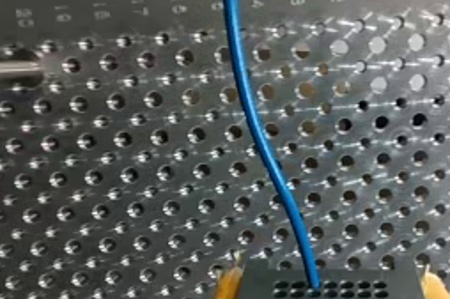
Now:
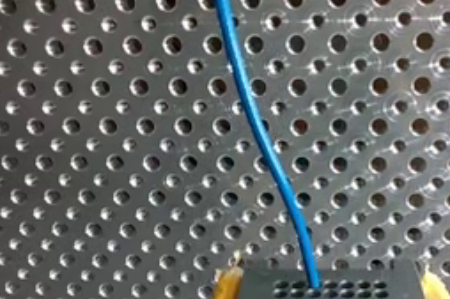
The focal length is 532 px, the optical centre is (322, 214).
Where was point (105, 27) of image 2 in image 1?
out of view
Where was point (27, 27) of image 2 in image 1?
out of view
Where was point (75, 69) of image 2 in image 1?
out of view
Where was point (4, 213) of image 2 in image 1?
out of view
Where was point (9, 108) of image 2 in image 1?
out of view
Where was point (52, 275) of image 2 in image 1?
out of view
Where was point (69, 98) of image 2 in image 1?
out of view
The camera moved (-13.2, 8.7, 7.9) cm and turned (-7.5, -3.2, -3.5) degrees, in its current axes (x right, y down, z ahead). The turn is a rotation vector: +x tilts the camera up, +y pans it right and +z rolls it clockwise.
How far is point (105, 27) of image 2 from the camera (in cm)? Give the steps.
Match in image 1: out of view, so can't triangulate
Estimated depth ≈ 25.9 cm
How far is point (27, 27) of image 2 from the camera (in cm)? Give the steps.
Match in image 1: out of view, so can't triangulate
Estimated depth ≈ 26.2 cm
